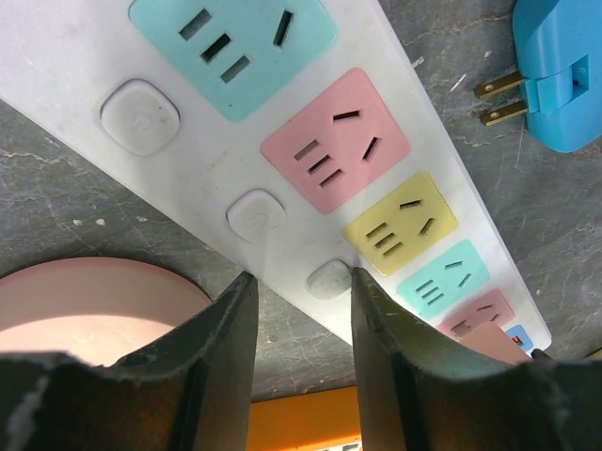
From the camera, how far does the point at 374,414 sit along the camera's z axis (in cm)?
9.1

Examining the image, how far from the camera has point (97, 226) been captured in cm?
14.4

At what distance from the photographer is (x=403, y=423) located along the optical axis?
6.4 cm

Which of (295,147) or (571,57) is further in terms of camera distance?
(571,57)

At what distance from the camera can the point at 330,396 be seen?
24.8 centimetres

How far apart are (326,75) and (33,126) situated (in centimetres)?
8.7

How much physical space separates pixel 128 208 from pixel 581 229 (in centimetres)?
23.0

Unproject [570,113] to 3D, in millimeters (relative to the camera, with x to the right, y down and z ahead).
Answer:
(98, -41, 145)

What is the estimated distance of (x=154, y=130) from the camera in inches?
3.76

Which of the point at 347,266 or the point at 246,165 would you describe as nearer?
the point at 246,165

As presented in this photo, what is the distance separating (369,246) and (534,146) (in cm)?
9.6

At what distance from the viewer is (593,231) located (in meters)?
0.226

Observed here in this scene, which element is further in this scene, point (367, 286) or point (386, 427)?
point (367, 286)

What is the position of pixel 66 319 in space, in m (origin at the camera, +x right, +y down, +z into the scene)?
(-0.074, 0.030, 0.128)

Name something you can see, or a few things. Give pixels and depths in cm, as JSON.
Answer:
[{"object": "push button", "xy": [330, 278], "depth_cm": 14.5}]

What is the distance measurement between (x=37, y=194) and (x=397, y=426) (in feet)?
0.418

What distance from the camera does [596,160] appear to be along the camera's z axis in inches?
7.51

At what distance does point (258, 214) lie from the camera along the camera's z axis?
11.9 cm
